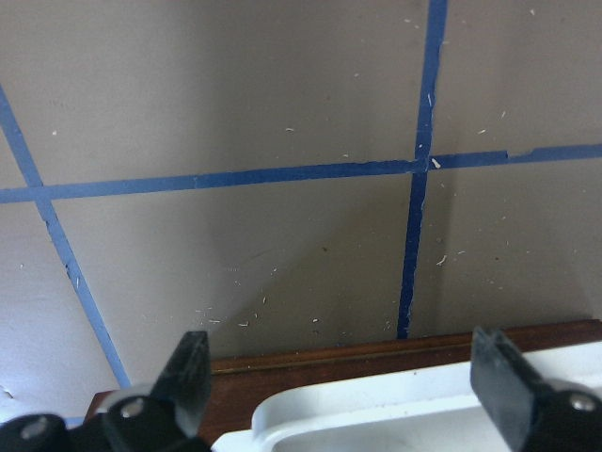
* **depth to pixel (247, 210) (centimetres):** 28.9
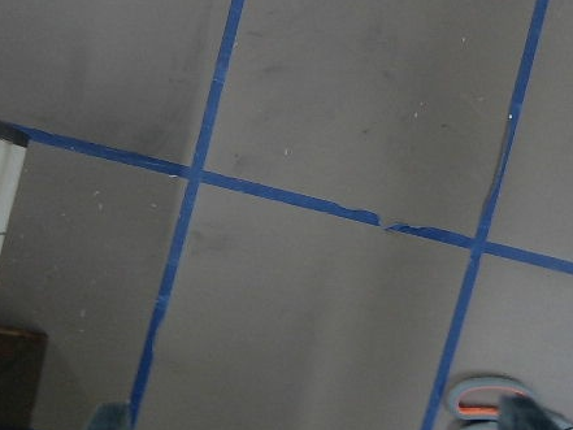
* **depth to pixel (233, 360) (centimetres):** 49.5
